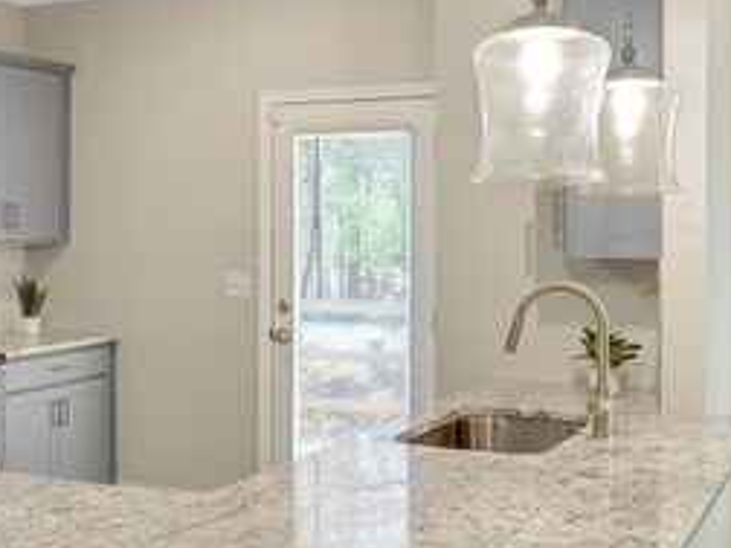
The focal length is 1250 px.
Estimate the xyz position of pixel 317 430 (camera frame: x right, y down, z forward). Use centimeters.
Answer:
(-22, 70, 564)

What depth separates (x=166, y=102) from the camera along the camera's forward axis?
5.89 m

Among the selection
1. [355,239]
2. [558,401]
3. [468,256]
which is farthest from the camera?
[355,239]

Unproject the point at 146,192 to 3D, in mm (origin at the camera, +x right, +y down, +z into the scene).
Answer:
(-1057, -392, 5955)

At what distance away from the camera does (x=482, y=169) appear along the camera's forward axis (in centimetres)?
246

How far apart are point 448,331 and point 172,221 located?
1804 millimetres

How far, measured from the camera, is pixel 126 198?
19.7ft

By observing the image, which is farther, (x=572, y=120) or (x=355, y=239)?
(x=355, y=239)

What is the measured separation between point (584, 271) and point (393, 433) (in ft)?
4.50

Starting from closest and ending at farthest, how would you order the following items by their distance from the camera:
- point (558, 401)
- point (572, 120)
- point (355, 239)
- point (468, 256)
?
point (572, 120) → point (558, 401) → point (468, 256) → point (355, 239)

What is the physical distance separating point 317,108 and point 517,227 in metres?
1.41

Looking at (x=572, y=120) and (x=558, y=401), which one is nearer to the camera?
(x=572, y=120)

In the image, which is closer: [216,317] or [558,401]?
[558,401]

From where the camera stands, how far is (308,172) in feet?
18.5

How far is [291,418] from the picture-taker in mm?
5648

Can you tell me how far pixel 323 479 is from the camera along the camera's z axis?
2.53m

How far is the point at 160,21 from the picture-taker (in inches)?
233

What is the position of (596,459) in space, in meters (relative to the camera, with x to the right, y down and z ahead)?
(0.50, 0.41, 2.91)

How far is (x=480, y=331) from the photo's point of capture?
460cm

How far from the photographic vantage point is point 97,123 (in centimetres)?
607

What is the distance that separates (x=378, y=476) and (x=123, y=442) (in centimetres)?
365

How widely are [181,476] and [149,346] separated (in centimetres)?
64

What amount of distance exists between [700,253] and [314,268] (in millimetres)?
2162
